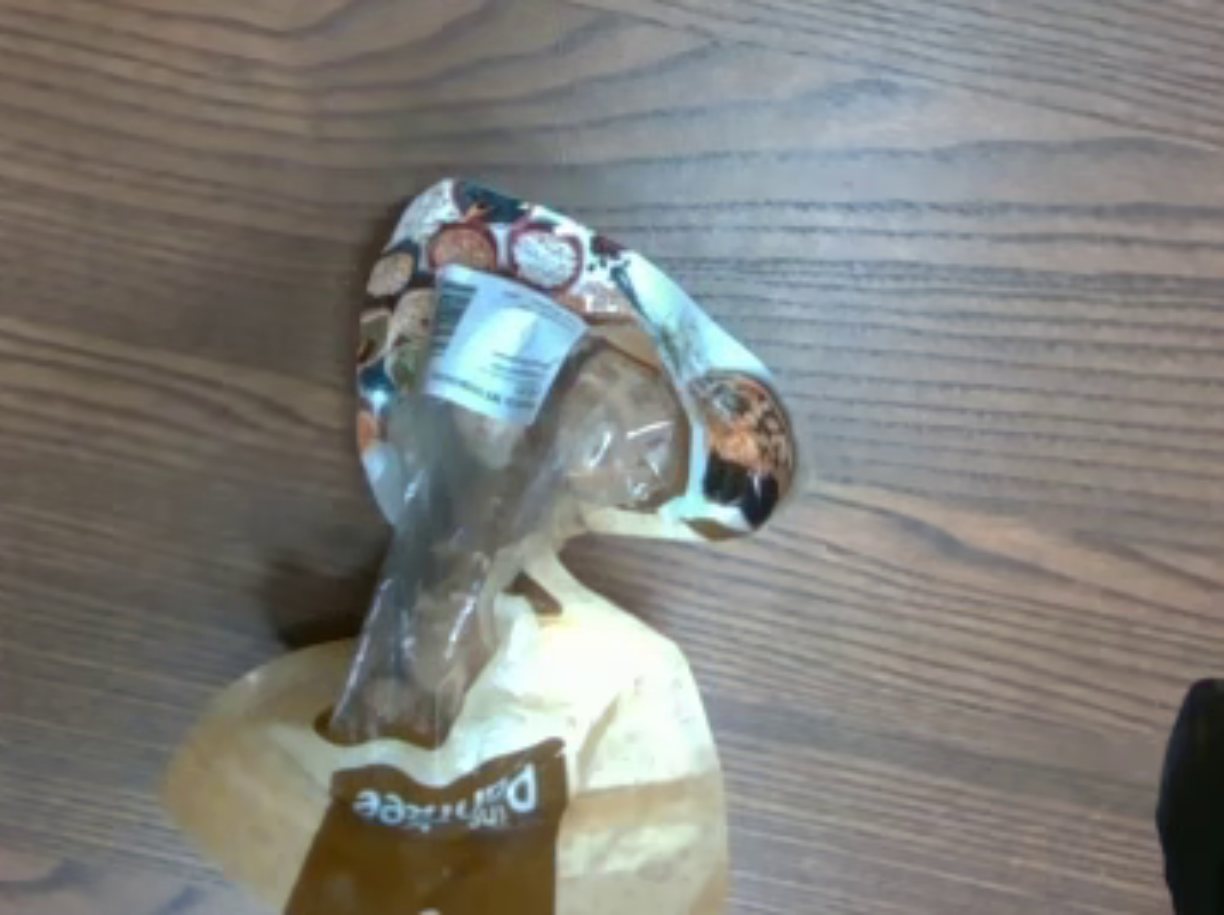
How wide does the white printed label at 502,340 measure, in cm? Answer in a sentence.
The white printed label at 502,340 is roughly 3.3 centimeters across.
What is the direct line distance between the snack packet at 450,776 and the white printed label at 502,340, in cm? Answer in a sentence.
The Euclidean distance from the snack packet at 450,776 to the white printed label at 502,340 measures 11.5 centimeters.
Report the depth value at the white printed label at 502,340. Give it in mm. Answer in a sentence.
Along the camera's viewing axis, the white printed label at 502,340 is 290 millimeters out.
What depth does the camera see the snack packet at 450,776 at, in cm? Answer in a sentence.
Measured from the camera, the snack packet at 450,776 is 29.1 centimeters away.
